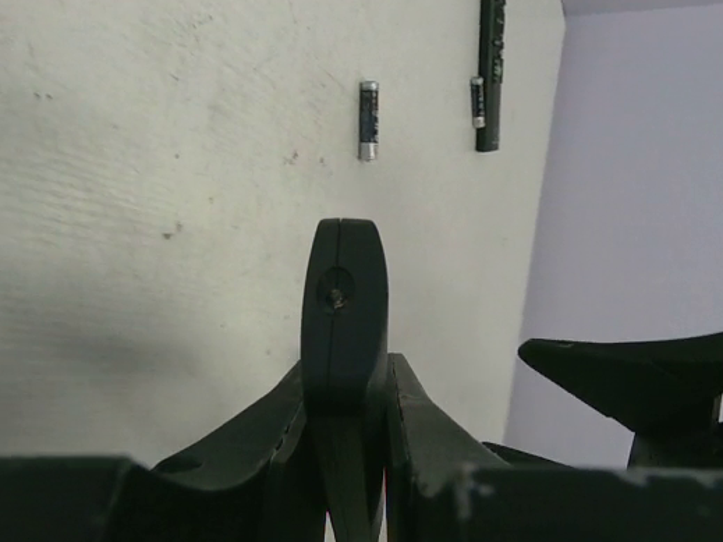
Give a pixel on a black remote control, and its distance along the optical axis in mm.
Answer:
[344, 294], 85 mm

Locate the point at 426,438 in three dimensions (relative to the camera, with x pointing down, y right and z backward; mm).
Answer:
(26, 10, -85)

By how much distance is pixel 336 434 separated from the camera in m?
0.09

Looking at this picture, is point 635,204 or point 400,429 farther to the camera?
point 635,204

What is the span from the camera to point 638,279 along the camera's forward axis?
77.4cm

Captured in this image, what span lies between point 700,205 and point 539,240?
0.22 m

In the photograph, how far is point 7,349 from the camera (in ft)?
0.50

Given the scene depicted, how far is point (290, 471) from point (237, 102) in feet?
0.59

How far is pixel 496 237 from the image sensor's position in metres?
0.62

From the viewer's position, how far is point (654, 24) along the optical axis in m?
0.82

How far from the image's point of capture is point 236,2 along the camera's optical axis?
217 millimetres

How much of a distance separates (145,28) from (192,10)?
0.02 meters

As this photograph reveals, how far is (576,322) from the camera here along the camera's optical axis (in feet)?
2.63

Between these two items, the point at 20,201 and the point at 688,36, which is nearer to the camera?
the point at 20,201

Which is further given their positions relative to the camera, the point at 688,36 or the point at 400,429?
the point at 688,36

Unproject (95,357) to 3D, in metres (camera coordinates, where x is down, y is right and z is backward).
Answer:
(0.028, -0.085, -0.176)

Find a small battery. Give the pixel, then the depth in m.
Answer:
(477,98), 0.486 m

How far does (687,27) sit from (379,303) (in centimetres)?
93.5

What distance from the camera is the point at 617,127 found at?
0.82 m
